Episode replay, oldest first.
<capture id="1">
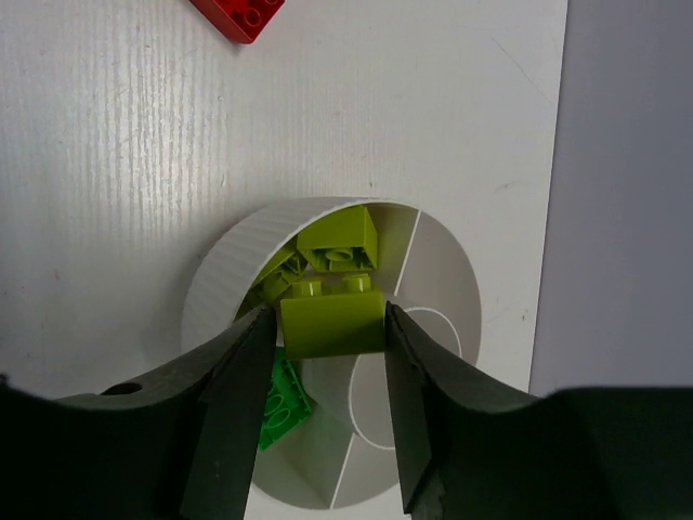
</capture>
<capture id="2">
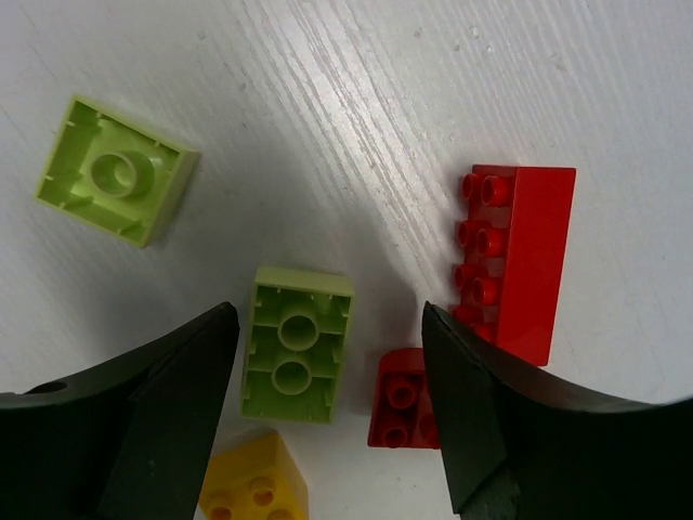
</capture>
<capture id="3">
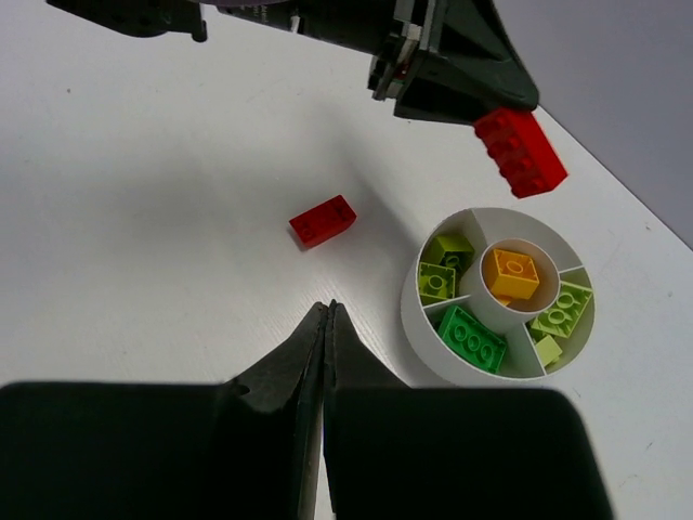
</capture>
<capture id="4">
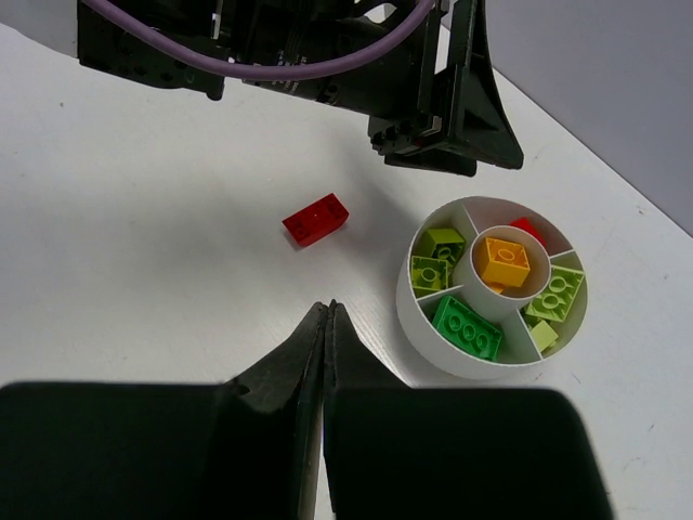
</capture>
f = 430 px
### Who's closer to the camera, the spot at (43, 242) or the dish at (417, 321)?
The dish at (417, 321).

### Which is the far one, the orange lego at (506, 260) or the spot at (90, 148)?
The spot at (90, 148).

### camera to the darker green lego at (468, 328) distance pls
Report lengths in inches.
13.5 inches.

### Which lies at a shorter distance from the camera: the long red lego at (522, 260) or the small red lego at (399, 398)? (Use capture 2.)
The long red lego.

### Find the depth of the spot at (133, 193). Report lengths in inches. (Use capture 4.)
18.2 inches.

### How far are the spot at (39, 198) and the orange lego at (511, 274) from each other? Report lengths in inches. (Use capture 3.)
18.5 inches.

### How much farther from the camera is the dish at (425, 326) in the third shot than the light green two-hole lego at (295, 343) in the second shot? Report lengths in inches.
7.5 inches.

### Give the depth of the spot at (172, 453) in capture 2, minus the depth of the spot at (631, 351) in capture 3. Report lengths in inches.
-13.0 inches.

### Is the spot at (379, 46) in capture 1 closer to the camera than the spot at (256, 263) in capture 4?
Yes.

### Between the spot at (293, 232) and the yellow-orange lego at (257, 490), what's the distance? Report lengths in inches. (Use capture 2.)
3.6 inches.

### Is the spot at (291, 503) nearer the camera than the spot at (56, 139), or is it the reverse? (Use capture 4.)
The spot at (291, 503).

